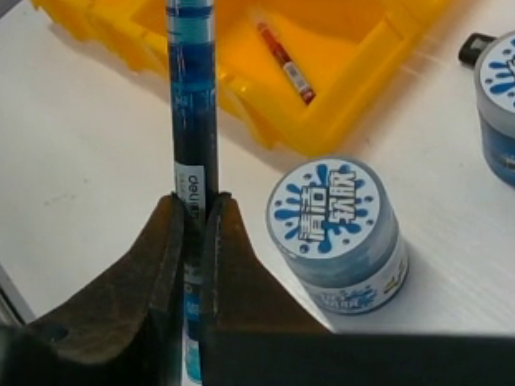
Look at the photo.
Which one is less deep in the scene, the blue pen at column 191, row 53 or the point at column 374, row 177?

the blue pen at column 191, row 53

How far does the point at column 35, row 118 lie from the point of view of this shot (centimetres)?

around 55.7cm

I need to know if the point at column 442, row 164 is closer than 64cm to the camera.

yes

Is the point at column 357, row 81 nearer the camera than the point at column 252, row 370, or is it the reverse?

the point at column 252, row 370

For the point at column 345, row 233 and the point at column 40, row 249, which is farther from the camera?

the point at column 40, row 249

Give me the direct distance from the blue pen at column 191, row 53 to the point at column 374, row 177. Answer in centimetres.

around 22.4cm

